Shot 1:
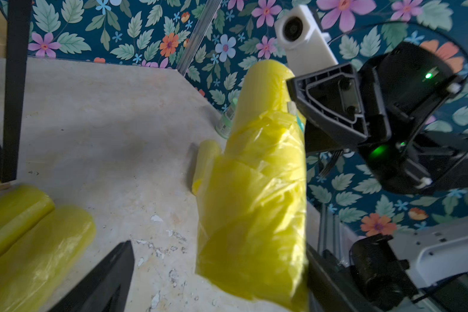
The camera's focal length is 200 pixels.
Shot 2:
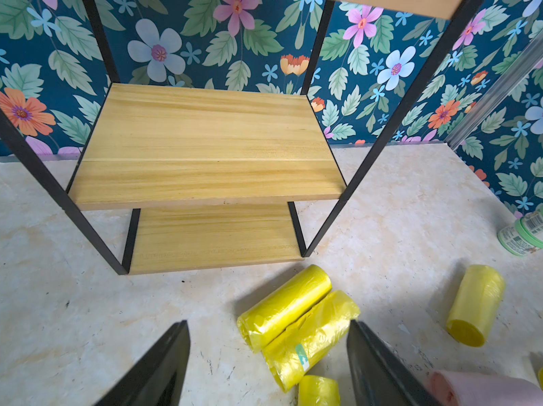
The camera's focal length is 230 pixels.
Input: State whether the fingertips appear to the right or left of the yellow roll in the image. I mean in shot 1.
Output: Right.
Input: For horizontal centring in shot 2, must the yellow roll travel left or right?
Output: Left.
